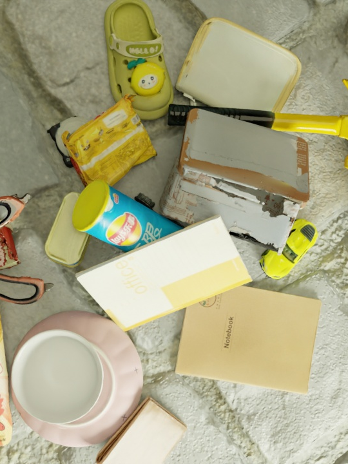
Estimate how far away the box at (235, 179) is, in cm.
81.7
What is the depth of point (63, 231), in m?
0.806
